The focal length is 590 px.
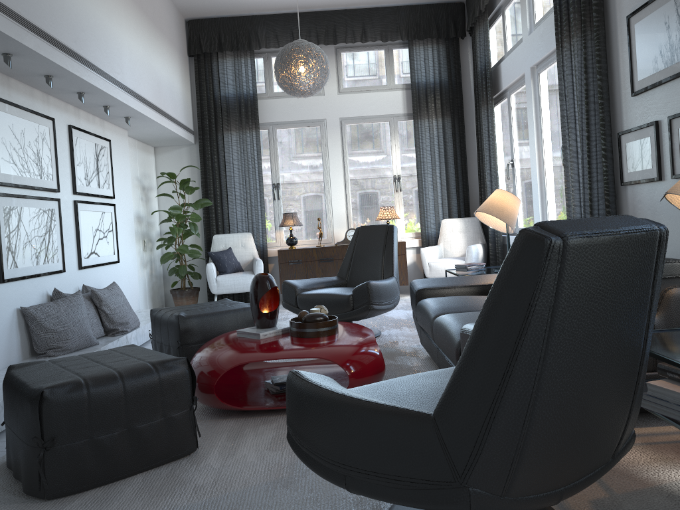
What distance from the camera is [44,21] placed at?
3314 mm

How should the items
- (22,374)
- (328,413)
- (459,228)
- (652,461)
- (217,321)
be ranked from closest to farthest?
(328,413) → (652,461) → (22,374) → (217,321) → (459,228)

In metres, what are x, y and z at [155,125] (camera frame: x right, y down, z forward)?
(-1.74, -1.00, 5.55)

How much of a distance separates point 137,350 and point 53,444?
1.97ft

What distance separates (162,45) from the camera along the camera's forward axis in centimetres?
572

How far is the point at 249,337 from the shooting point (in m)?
2.93

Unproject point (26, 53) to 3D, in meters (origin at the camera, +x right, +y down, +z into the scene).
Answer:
(-1.71, -0.97, 3.21)

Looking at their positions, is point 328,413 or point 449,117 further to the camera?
point 449,117

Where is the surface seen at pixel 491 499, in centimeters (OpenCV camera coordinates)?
(31, 55, 120)

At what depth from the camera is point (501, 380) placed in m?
1.13

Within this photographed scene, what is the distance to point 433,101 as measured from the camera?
6790 millimetres

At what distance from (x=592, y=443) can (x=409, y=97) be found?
5.97m

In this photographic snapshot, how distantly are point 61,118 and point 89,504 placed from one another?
3204 millimetres

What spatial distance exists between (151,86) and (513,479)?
16.0 ft

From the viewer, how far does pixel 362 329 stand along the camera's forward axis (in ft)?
10.1

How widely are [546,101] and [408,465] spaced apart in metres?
4.32

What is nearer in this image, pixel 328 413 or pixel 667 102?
pixel 328 413

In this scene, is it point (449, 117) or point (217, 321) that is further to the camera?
point (449, 117)

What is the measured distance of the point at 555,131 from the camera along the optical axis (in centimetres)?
479

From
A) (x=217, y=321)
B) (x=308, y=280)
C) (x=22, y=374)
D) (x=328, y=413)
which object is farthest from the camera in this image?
(x=308, y=280)

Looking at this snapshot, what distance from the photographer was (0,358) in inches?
131

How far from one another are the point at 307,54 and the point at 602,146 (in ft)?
9.48

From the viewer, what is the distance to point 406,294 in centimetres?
667
